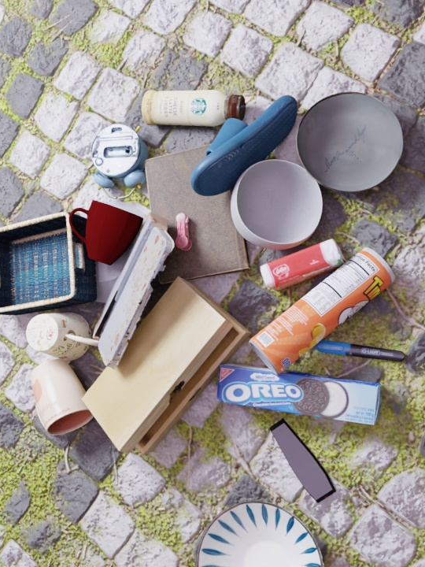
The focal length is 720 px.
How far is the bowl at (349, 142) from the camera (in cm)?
105.0
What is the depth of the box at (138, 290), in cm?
109.2
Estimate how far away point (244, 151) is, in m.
1.048
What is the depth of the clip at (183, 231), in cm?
111.9
